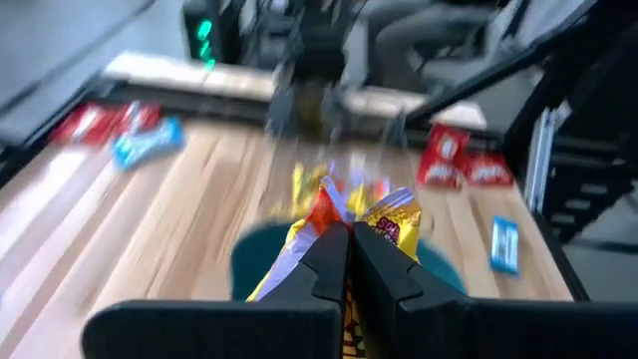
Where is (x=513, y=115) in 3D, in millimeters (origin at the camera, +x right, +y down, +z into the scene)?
(337, -117, 559)

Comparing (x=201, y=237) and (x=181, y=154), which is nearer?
(x=201, y=237)

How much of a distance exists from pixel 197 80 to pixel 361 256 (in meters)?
0.634

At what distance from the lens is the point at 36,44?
7.937ft

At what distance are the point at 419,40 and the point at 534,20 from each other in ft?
5.299

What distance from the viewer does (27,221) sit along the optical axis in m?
0.378

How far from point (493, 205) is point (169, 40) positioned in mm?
2990

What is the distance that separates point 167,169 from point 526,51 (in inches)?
20.84

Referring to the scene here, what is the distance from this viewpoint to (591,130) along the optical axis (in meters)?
0.612

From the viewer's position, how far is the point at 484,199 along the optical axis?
0.489 m

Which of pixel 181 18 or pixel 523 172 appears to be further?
pixel 181 18

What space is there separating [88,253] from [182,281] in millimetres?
115

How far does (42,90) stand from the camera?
203.4cm

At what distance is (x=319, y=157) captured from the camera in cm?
51.6

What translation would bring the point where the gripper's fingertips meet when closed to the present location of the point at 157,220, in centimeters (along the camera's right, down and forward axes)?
(-21.5, 2.9, 29.2)

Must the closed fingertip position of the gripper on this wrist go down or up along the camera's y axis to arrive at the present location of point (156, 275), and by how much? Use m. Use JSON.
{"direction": "down", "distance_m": 0.084}

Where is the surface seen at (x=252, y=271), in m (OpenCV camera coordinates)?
(-0.059, 0.077, 0.280)

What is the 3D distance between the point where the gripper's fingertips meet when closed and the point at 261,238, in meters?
0.175

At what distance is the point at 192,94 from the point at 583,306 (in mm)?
627

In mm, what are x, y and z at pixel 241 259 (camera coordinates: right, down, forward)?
(-65, 64, 266)

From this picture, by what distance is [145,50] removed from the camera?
8.393ft

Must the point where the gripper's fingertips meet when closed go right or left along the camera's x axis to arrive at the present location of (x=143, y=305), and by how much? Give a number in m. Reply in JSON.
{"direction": "left", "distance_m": 0.030}

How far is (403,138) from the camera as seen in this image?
0.548 m

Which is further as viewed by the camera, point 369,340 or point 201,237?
point 201,237

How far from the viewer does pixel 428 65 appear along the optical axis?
77.58 inches

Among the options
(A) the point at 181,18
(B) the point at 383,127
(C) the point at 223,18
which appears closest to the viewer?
(B) the point at 383,127

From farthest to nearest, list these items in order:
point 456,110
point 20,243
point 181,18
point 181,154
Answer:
1. point 181,18
2. point 456,110
3. point 181,154
4. point 20,243
